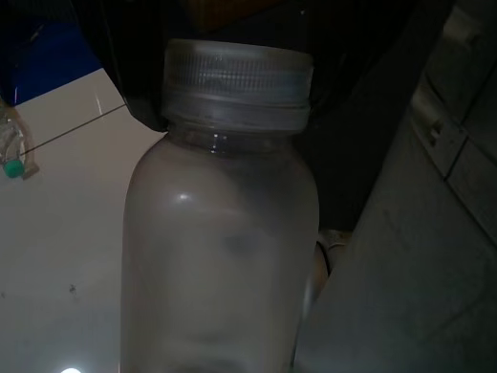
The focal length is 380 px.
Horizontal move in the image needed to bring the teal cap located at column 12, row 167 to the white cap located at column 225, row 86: right.
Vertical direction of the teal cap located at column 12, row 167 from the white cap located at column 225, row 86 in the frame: down
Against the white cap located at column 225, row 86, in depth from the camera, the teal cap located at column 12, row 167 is farther.
